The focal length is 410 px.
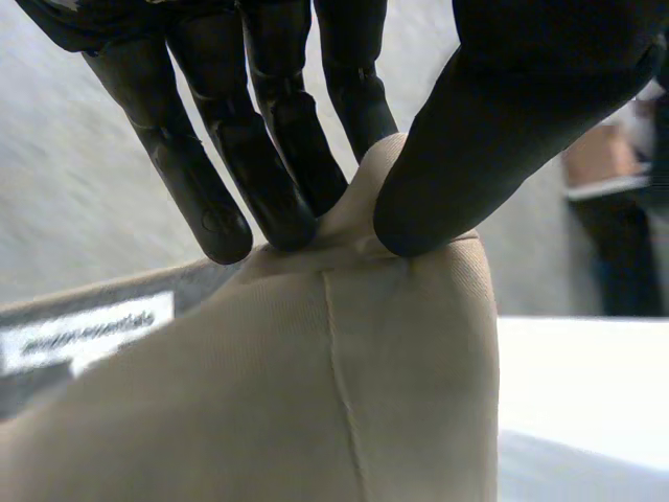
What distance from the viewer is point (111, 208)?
578mm

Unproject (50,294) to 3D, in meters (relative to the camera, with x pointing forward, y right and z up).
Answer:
(0.524, -0.367, -0.051)

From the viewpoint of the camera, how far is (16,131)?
0.52 meters

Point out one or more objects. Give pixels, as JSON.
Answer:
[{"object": "tan shorts", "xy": [315, 397]}]

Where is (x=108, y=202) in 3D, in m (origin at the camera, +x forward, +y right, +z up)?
(0.576, -0.321, 0.074)

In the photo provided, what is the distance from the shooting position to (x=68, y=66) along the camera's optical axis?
22.16 inches

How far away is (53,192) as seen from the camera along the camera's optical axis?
0.54 m

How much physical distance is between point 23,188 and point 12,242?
0.229 feet

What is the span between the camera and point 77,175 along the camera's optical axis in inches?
21.90

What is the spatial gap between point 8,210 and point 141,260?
16.6cm

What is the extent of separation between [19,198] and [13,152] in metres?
0.06

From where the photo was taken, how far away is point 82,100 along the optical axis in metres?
0.57

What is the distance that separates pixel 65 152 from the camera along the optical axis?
0.55 metres

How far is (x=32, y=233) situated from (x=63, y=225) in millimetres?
35

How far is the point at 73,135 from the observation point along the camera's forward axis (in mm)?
558
